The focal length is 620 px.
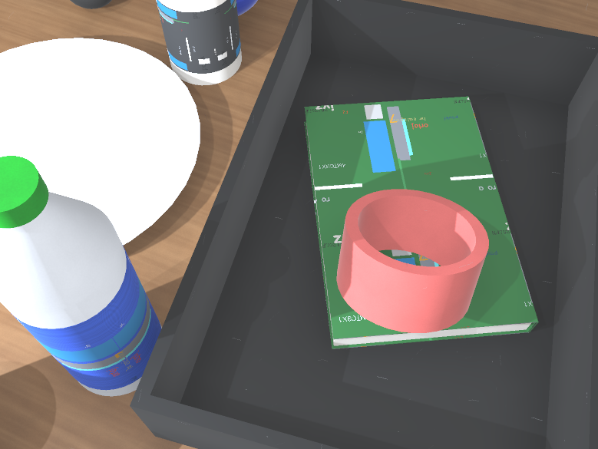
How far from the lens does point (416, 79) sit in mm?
581

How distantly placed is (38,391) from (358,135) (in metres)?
0.311

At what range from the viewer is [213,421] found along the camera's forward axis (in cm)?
34.7

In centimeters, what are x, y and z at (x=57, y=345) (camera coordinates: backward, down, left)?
(-34.4, 6.7, 13.3)

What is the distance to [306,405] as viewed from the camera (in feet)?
1.389

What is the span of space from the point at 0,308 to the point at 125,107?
8.03 inches

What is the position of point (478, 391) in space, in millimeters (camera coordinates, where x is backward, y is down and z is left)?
(-429, 115, -124)

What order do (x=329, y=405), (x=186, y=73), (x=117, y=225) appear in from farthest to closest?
(x=186, y=73) > (x=117, y=225) > (x=329, y=405)

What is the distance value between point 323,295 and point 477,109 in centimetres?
23.4

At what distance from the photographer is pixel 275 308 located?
0.460m

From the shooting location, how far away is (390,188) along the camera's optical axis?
0.492m

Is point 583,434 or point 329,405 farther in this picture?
point 329,405

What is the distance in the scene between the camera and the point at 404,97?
0.569 m

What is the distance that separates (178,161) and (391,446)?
27.6cm

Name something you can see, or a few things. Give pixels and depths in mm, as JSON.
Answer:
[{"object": "bottle", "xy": [70, 281], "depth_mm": 303}]

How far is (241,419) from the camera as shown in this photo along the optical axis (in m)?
0.418

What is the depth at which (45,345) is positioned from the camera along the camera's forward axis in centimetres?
35.5

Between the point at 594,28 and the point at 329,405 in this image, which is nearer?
the point at 329,405
